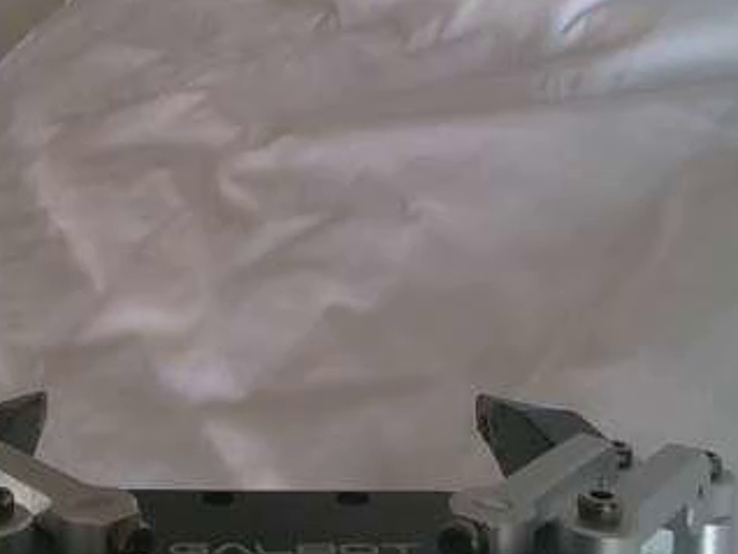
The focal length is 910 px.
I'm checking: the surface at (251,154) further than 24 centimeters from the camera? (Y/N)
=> Y
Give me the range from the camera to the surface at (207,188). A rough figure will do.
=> Roughly 58 centimeters from the viewpoint.
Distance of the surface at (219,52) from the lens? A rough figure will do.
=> 74 centimeters, roughly.
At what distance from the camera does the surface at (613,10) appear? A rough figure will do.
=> It's roughly 47 centimeters from the lens.
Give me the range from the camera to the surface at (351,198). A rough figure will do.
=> Around 49 centimeters.
